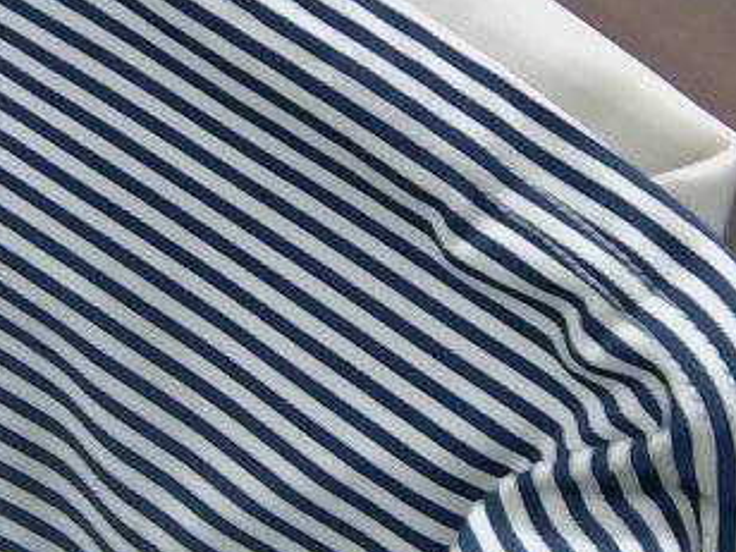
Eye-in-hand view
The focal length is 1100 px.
(1) Is it more than 5 in from the camera to the spot at (68,58)?
[a] Yes [b] No
Solution: [a] Yes
(2) Report the depth value at the spot at (450,39).
[a] 3.9 in [b] 8.4 in
Solution: [b] 8.4 in
(3) Checking: how far is the spot at (194,101) from my camera right now?
[a] 8.5 in [b] 12.3 in [c] 5.9 in
Solution: [a] 8.5 in
(4) Compute the norm of the vector from the spot at (68,58) to the spot at (450,39).
[a] 3.0 in [b] 14.4 in [c] 1.4 in [d] 6.6 in
Solution: [a] 3.0 in
(5) What's the range from the camera to the spot at (412,488)?
[a] 18.1 in [b] 8.5 in
Solution: [b] 8.5 in
